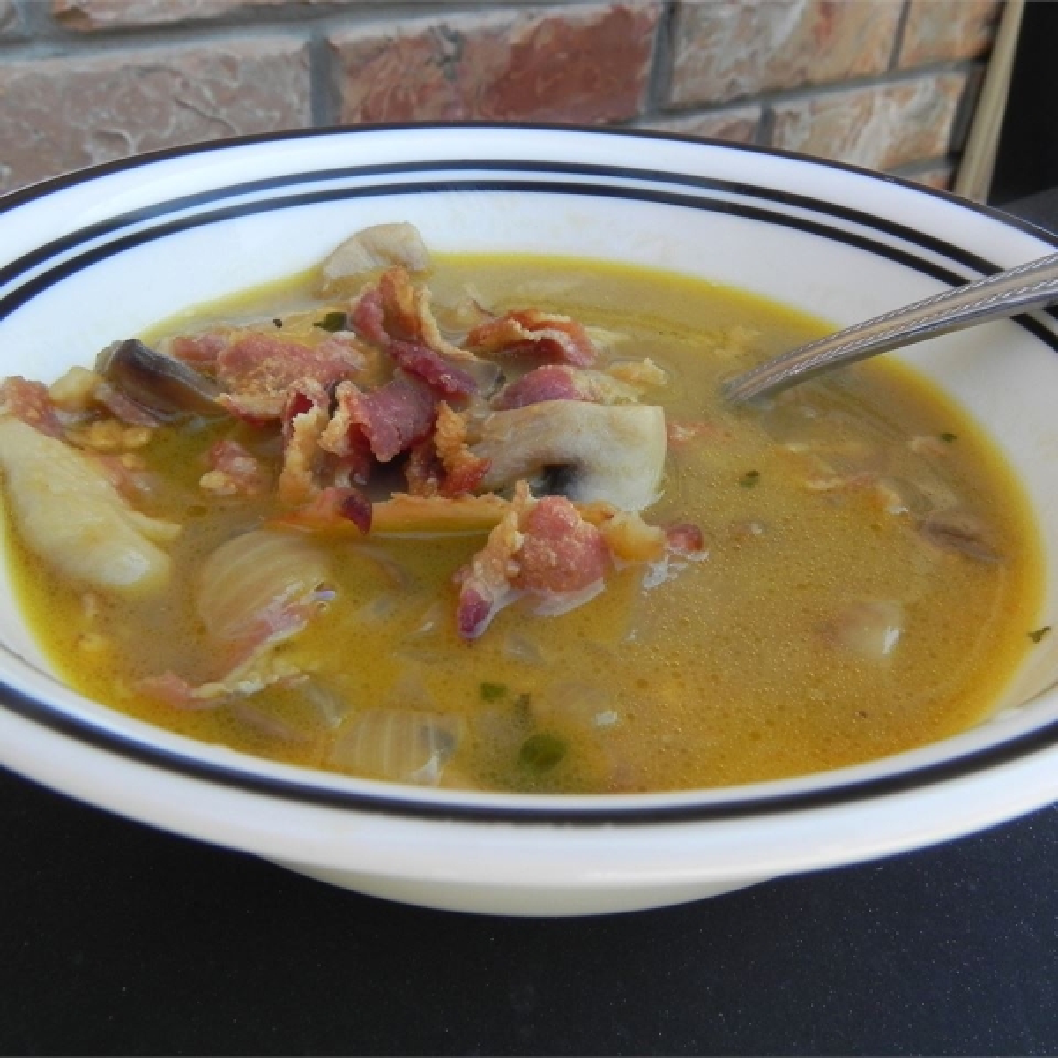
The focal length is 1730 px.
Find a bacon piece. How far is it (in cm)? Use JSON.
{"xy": [533, 561], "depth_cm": 28.5}
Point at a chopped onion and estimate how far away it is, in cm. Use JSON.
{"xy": [399, 745], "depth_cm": 26.2}
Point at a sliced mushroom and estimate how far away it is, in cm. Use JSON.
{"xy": [579, 450], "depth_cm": 30.9}
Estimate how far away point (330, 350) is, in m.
0.345
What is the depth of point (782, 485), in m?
0.323
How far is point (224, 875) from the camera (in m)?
0.255
